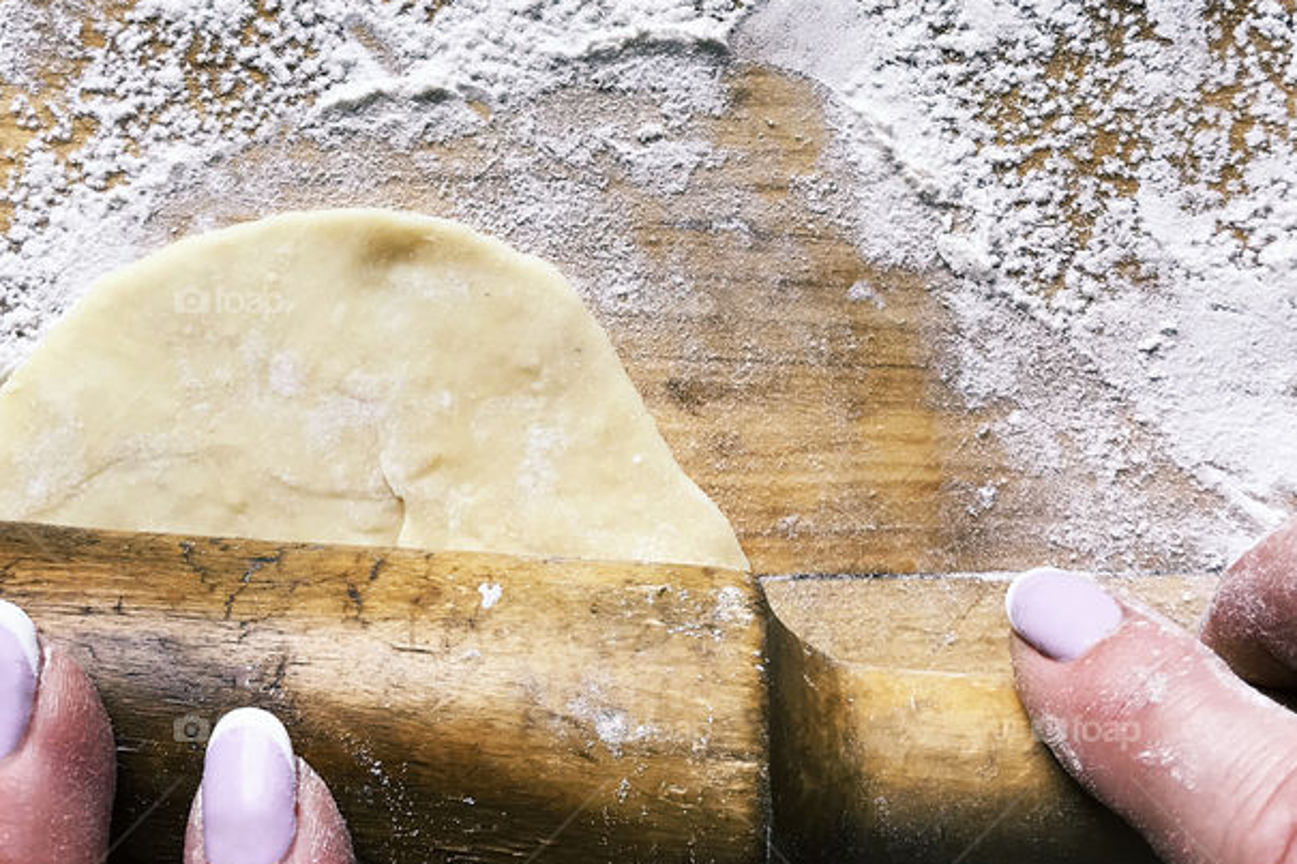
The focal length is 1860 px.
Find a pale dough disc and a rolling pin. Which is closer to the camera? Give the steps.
Pale dough disc: at (337, 401), depth ≈ 18.5 cm
Rolling pin: at (500, 734), depth ≈ 15.3 cm
Compare the depths: 15.3 < 18.5
Closer: rolling pin
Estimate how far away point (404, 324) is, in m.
0.186
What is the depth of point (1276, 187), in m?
0.198
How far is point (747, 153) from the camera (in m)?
0.198
